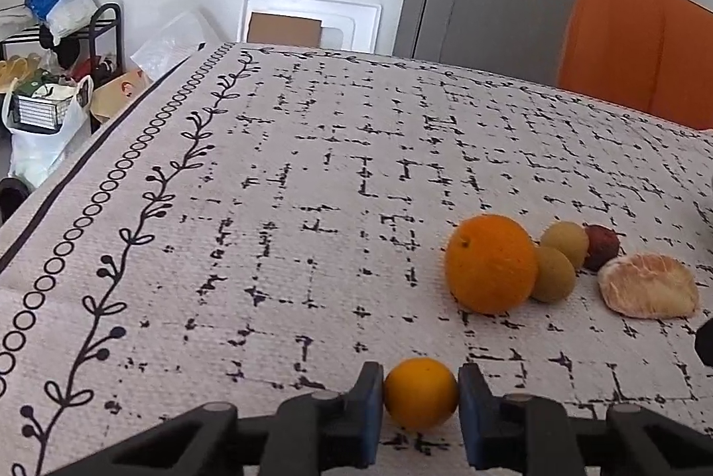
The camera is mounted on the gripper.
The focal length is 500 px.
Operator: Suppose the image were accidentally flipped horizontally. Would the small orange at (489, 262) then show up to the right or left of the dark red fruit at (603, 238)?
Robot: right
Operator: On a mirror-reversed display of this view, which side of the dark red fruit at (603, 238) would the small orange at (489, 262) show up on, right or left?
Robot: right
